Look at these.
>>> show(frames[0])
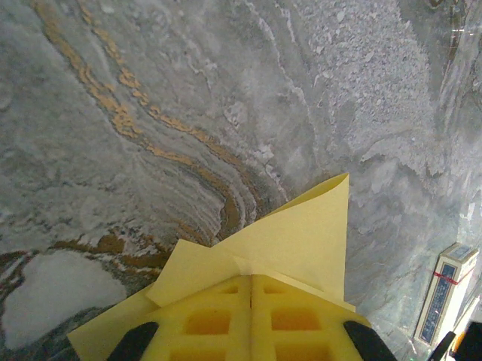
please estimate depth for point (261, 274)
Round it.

10 cm

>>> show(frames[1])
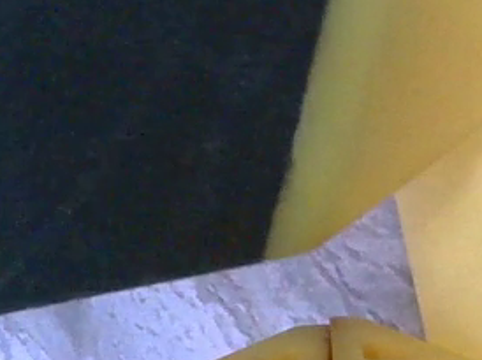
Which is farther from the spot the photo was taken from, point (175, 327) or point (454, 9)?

point (175, 327)

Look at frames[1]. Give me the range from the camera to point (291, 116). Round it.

5 cm

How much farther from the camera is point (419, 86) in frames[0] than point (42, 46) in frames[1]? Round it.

9 cm

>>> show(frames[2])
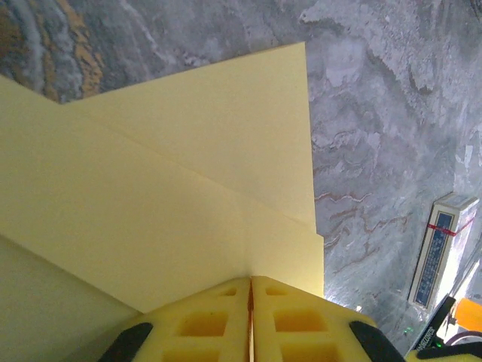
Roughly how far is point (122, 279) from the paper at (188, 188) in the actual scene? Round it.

2 cm

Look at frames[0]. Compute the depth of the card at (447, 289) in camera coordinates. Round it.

26 cm

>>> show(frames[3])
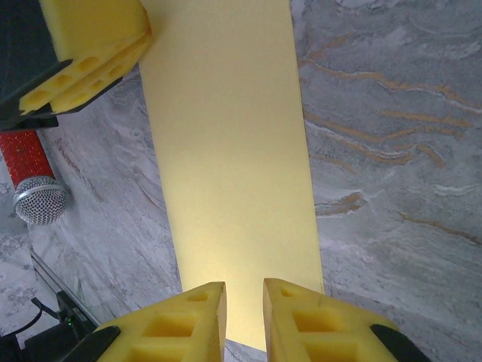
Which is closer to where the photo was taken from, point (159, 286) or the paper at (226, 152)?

the paper at (226, 152)

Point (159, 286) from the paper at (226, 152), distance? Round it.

14 cm

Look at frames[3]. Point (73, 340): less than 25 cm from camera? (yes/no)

no

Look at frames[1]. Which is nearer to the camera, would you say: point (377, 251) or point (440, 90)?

point (440, 90)

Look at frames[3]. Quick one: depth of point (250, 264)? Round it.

15 cm

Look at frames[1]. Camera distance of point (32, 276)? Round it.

6 cm

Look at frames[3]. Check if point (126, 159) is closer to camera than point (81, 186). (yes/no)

yes

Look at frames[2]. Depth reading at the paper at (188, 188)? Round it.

7 cm

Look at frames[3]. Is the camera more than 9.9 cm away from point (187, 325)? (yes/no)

no

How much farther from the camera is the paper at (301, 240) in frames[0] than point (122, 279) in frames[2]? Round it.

5 cm

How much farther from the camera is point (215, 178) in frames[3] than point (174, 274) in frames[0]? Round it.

8 cm

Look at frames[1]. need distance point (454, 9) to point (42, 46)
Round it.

3 cm

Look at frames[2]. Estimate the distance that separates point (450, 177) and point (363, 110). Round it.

17 cm

